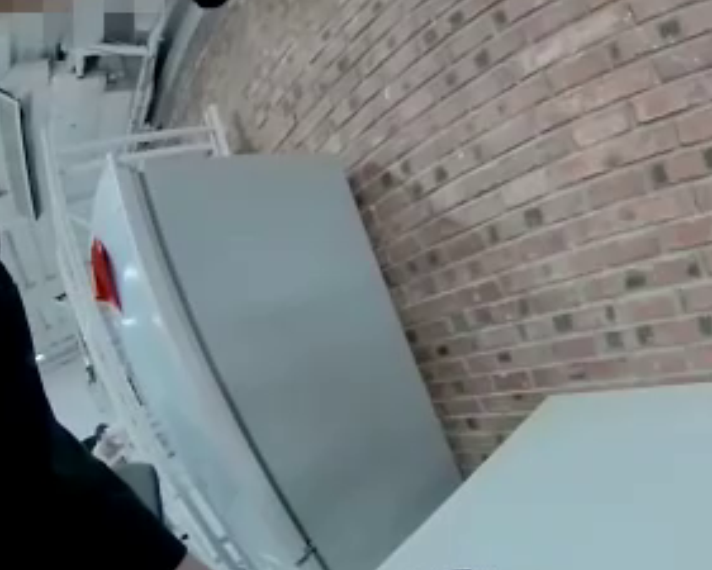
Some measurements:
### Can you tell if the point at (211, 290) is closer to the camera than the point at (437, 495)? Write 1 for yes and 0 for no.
1

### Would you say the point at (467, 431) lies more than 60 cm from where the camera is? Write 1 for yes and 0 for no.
1

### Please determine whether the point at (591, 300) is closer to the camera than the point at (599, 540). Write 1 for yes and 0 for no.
0

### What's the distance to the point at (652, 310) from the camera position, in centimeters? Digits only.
57.4

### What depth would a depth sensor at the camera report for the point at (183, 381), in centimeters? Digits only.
70.7

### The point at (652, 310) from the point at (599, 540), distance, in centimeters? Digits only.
46.1

